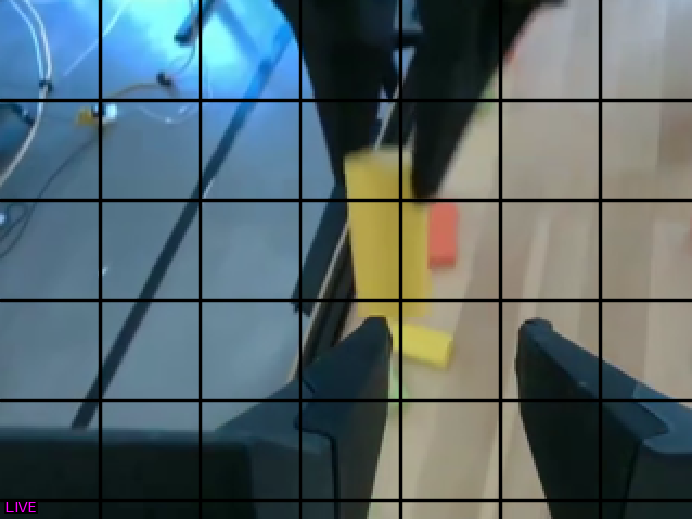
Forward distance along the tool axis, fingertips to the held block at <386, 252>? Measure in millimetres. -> about 71mm
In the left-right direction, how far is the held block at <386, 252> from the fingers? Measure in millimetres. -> 19mm left
